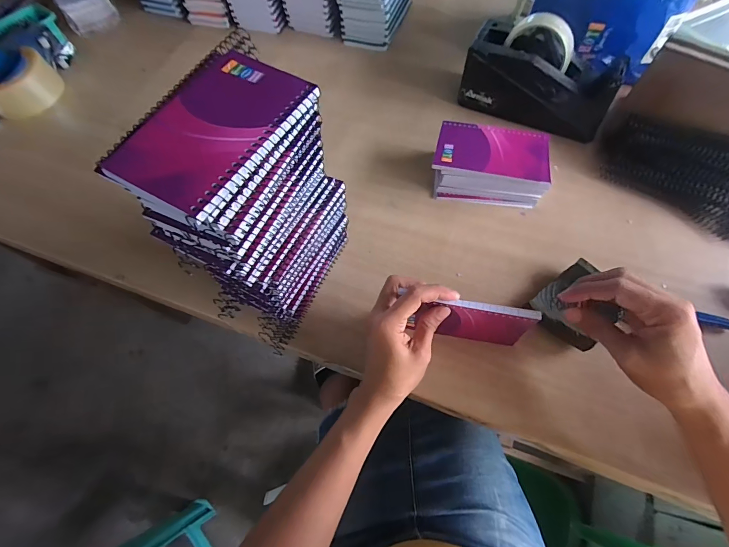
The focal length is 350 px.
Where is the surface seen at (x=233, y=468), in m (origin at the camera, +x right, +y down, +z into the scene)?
(-0.446, 0.662, 1.175)

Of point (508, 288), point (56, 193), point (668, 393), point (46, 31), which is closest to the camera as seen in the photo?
point (668, 393)

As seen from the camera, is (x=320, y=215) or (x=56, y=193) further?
(x=56, y=193)

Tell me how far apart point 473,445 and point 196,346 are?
1174mm

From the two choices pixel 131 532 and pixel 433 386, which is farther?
pixel 131 532

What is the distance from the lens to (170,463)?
1.276 m

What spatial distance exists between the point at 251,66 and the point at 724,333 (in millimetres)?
539

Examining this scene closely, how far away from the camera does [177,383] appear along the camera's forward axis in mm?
1330

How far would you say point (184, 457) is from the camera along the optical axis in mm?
1266

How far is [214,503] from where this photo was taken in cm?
118.8

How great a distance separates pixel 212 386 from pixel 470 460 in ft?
3.719

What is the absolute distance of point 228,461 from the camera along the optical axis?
1.162m

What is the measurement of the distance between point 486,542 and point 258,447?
35.86 inches

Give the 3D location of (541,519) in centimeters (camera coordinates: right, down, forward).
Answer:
(52.5, 73.2, 102.9)

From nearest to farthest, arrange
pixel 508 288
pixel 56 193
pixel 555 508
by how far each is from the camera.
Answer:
pixel 508 288, pixel 56 193, pixel 555 508

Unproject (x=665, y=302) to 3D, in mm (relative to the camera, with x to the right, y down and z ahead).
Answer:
(223, 21, 257)

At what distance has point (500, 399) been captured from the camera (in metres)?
0.355

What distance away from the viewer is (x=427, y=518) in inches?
17.15

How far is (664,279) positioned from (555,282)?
0.441ft

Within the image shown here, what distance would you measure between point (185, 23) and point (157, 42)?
0.242ft

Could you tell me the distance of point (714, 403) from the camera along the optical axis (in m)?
0.252

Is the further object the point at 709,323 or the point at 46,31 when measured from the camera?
the point at 46,31

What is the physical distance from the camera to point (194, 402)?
1313 mm
